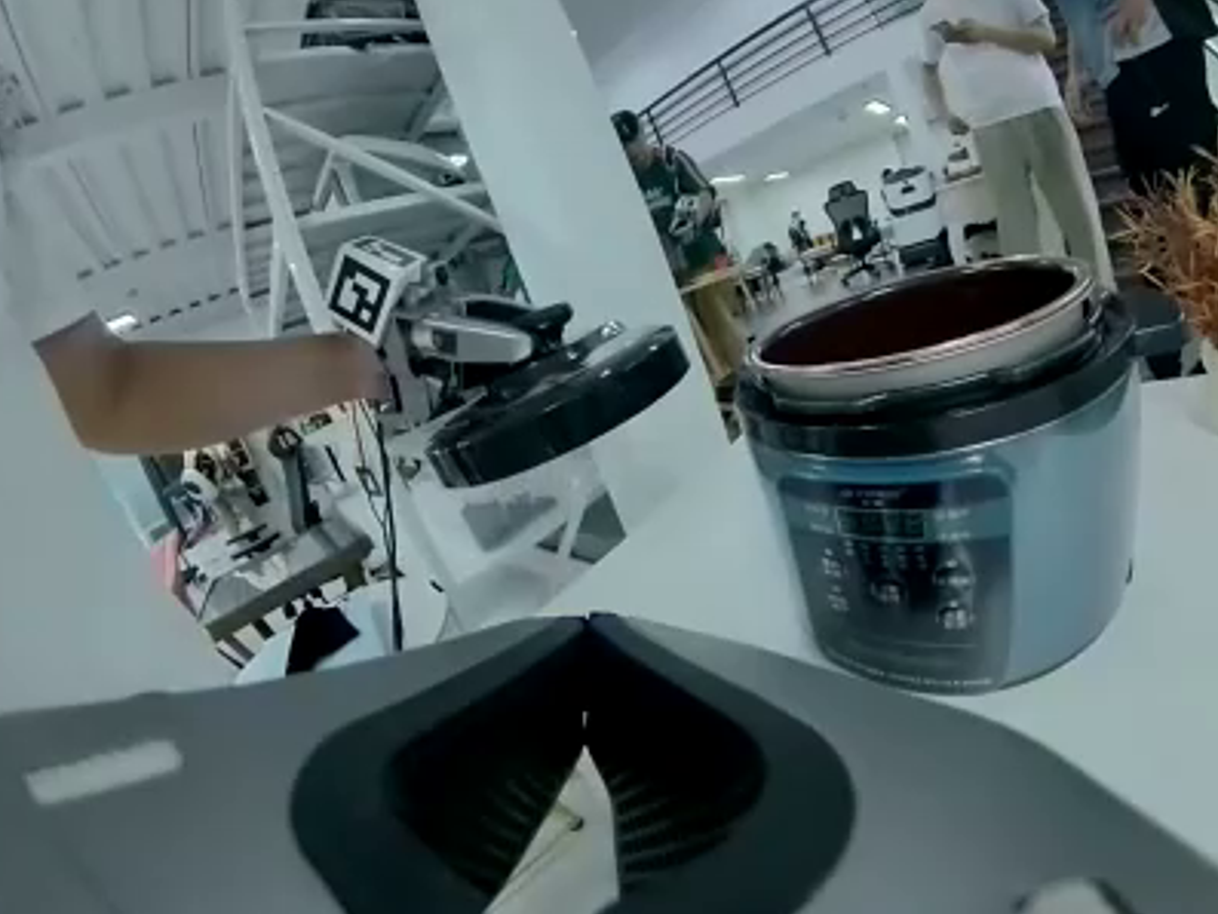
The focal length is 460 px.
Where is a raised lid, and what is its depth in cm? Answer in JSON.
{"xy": [544, 403], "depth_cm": 30.6}
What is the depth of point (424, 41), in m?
1.030
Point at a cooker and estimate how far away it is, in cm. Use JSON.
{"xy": [949, 480], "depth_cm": 16.3}
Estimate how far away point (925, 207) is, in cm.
400.7
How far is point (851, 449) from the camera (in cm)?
19.3
